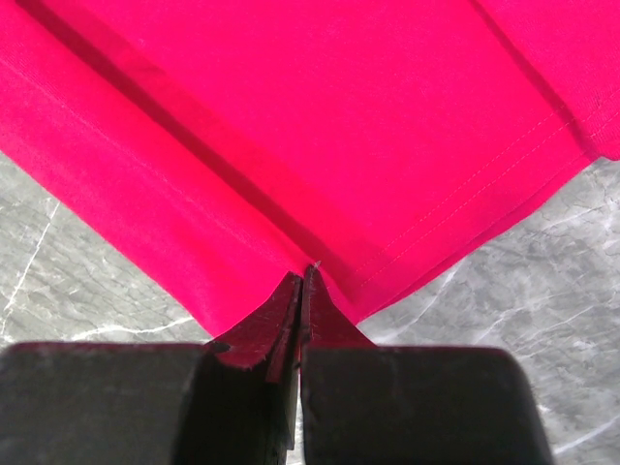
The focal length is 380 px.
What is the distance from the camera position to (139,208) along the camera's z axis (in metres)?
0.167

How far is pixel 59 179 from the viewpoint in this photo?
16.8 centimetres

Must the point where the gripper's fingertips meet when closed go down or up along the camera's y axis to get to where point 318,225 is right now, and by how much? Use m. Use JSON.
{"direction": "up", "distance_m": 0.021}

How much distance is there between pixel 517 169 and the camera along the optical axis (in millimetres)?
145

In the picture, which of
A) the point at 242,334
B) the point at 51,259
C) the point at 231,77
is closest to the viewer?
the point at 242,334

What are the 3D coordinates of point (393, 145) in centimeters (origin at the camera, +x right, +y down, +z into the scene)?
(3.0, -3.3, 14.8)

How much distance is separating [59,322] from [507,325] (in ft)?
0.771

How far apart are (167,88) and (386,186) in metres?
0.095

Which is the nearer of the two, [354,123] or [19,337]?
[354,123]

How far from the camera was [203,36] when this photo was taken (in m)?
0.139

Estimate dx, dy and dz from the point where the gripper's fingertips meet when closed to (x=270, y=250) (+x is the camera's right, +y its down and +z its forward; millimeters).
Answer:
(-15, -10, 17)

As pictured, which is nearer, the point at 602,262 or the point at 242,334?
the point at 242,334

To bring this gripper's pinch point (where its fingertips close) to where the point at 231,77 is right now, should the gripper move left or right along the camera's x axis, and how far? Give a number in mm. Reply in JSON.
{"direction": "left", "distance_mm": 28}

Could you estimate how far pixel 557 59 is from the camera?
0.125 m

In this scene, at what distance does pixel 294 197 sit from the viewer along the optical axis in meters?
0.161

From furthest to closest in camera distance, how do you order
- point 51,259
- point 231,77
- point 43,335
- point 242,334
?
point 43,335 → point 51,259 → point 231,77 → point 242,334

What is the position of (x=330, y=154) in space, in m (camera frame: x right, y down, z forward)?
(0.005, -0.030, 0.152)

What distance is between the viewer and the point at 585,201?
0.496 ft

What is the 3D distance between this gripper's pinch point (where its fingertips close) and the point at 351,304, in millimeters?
39

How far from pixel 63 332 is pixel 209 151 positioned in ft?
0.477

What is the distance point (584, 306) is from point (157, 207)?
0.644 feet

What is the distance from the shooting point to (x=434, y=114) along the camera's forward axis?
0.141 metres

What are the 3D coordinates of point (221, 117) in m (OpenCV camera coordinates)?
(-0.038, -0.045, 0.151)

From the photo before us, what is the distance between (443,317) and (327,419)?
16.5 cm

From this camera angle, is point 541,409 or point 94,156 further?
point 541,409

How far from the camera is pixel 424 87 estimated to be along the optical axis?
0.138 meters
